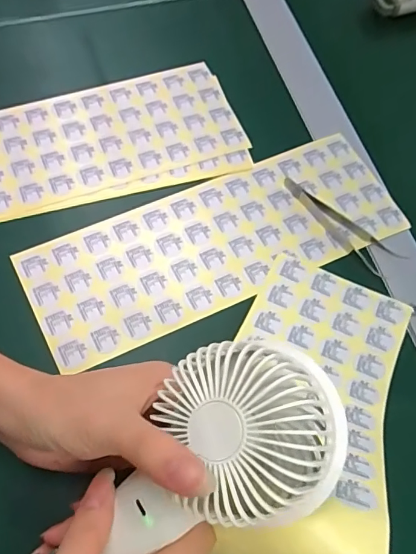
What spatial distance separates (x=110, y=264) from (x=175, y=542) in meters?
0.215

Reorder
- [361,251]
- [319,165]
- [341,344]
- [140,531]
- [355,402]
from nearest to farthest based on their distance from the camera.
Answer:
[140,531], [355,402], [341,344], [361,251], [319,165]

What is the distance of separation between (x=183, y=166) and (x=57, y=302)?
0.158 meters

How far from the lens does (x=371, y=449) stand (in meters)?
0.253

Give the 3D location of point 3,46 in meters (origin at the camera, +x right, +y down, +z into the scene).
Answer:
(-0.190, -0.207, 0.455)

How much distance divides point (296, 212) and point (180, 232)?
9.6cm

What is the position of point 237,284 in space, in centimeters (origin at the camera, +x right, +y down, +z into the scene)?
(2.2, 0.8, 35.3)

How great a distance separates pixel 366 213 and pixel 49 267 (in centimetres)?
25.8

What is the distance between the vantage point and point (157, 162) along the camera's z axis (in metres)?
0.404

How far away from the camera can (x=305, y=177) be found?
0.405 metres

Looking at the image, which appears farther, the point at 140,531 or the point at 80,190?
the point at 80,190

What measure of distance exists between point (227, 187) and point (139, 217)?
0.259 feet

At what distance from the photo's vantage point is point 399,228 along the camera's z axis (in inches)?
15.33

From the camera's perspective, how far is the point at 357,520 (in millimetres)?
196

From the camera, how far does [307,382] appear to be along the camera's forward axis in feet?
0.649

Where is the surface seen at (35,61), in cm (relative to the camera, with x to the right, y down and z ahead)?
(-16.2, -19.6, 46.0)

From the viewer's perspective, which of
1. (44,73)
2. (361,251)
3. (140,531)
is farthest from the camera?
(44,73)

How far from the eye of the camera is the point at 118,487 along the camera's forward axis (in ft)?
0.702

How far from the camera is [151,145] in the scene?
41.0 cm

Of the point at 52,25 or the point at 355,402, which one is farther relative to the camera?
the point at 52,25

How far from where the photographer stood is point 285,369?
0.200 meters

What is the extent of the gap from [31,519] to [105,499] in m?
0.129

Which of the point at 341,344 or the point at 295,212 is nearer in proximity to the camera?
the point at 341,344
